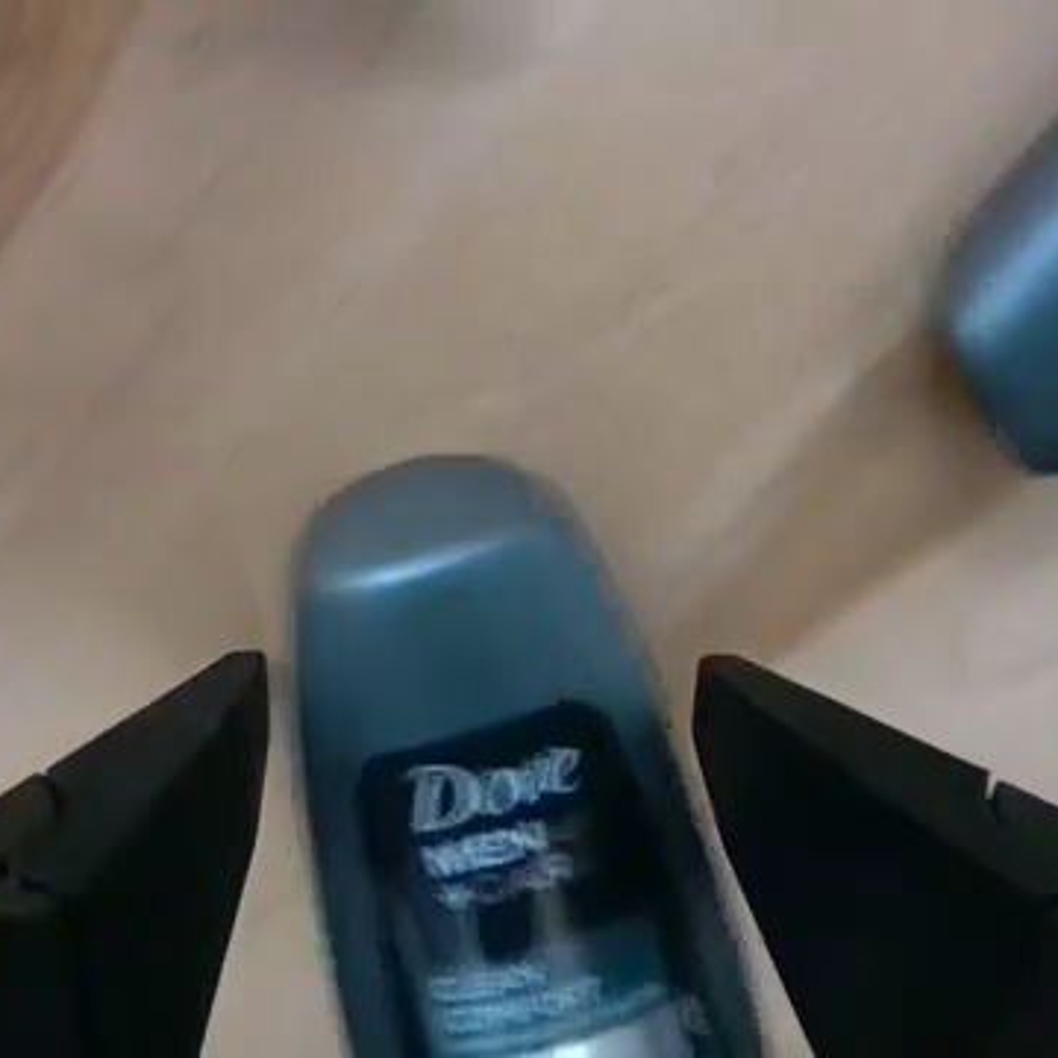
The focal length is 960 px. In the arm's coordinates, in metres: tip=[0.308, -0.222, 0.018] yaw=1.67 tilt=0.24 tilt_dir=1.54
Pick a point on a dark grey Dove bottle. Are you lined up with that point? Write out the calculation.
Dark grey Dove bottle: at (492, 780)
Going straight down, the gripper lands at: (478, 703)
Gap right in the image ≈ -0.005 m
Gap up in the image ≈ 0.003 m
Image right, in the arm's axes = (cos(yaw), sin(yaw)) = (cos(1.67), sin(1.67)) = (-0.099, 0.995)
Image up, in the arm's axes = (-sin(yaw), cos(yaw)) = (-0.995, -0.099)
Move = gap right × image right + gap up × image up = -0.005 × (-0.099, 0.995) + 0.003 × (-0.995, -0.099) = (-0.002, -0.005) m
Goal = tip + move = (0.308, -0.222) + (-0.002, -0.005) = (0.306, -0.227) m
Length of the move = √((-0.002)² + (-0.005)²) = 0.005 m
Lined up (within 0.02 m)? 0.005 < 0.02, so yes
